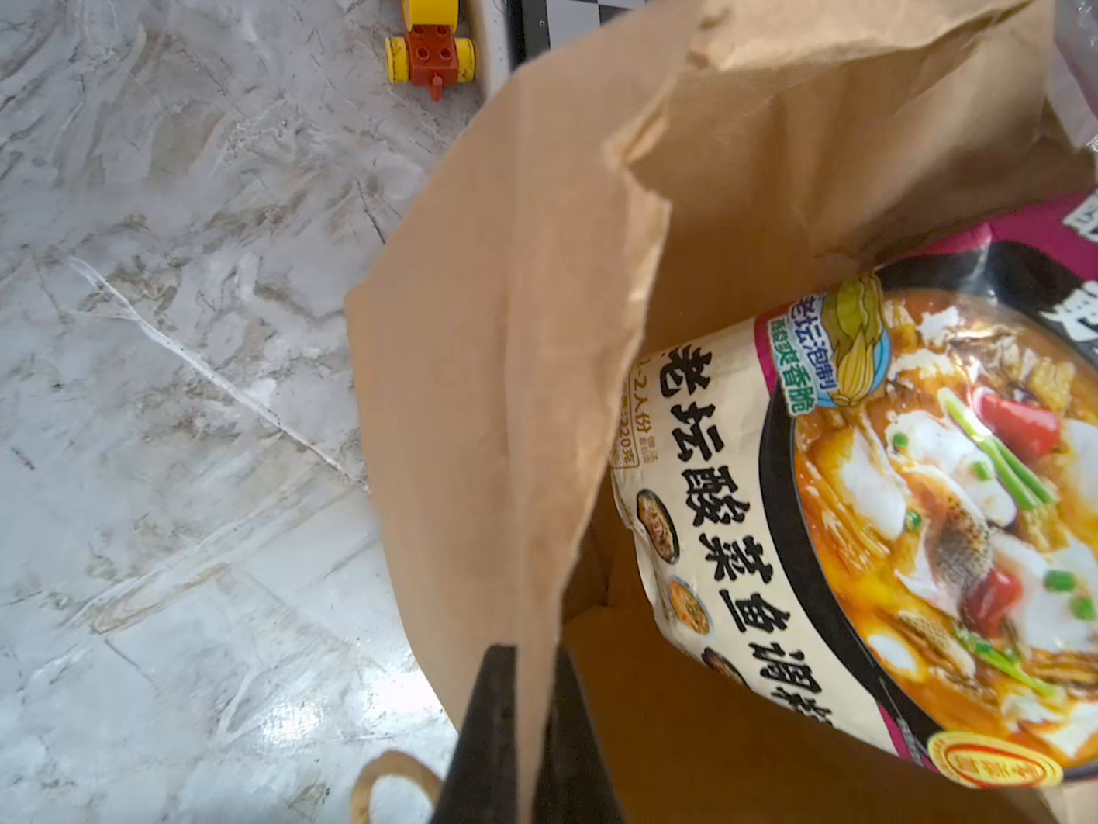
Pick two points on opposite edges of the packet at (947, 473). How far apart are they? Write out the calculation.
True size ≈ 12.5 cm
Edges: (947, 240), (947, 776)
Apparent size = 776 − 240 = 536 px
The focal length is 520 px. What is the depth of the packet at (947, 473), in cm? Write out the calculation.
Distance from the camera = focal length × true size / apparent size = 520 × 12.5 / 536 = 12.1 cm
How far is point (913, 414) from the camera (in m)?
0.12
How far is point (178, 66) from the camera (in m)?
0.34
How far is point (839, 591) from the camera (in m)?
0.14
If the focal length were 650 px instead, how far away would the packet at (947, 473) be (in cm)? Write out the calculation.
Distance from the camera = focal length × true size / apparent size = 650 × 12.5 / 536 = 15.2 cm
